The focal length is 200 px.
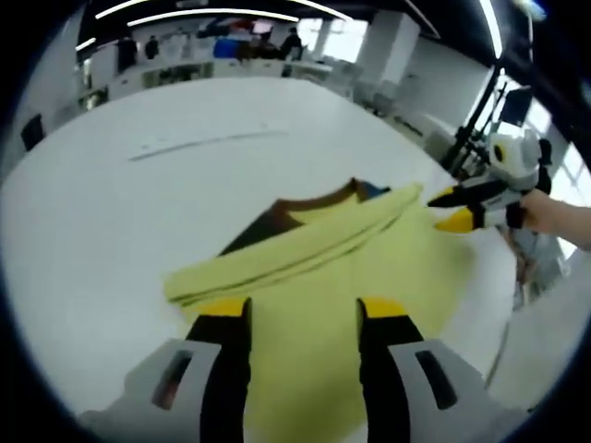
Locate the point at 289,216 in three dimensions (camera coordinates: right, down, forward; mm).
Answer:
(-14, 0, 205)

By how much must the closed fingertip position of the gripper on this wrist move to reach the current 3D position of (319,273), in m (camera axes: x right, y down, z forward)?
(0.017, 0.000, 0.043)

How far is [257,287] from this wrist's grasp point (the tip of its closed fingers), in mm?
40

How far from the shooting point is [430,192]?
0.34 meters

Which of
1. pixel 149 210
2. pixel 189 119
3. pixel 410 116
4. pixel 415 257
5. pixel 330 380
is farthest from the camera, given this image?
pixel 410 116

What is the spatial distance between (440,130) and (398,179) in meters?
1.84

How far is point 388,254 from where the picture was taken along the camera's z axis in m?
0.20

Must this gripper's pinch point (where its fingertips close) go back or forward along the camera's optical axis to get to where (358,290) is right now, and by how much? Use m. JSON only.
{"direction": "forward", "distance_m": 0.039}

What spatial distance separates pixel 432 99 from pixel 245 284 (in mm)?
4812

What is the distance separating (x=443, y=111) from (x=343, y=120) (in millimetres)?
4234

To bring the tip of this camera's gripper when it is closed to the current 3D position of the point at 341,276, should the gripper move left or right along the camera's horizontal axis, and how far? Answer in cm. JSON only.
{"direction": "right", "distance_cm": 3.7}

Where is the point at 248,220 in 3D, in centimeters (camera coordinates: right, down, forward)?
(-5.6, 0.4, 19.7)

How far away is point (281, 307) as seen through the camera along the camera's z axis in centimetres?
13.8

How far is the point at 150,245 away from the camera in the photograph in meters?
0.15

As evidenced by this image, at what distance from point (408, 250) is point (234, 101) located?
20.20 inches

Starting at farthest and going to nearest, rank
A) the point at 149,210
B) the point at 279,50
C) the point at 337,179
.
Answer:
the point at 279,50
the point at 337,179
the point at 149,210

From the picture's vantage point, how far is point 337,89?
6.059 ft

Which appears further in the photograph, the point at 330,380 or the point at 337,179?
the point at 337,179

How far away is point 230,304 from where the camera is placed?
0.296 feet

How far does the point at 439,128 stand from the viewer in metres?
1.50

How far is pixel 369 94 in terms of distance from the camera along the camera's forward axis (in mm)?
2744

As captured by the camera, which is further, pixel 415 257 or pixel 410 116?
pixel 410 116

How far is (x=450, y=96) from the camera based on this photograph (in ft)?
8.63

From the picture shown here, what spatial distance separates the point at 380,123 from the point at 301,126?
0.37 meters

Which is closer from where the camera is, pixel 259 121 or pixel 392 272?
pixel 392 272

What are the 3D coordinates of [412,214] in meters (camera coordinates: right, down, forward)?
(0.163, -0.003, 0.262)

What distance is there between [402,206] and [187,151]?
1.102 feet
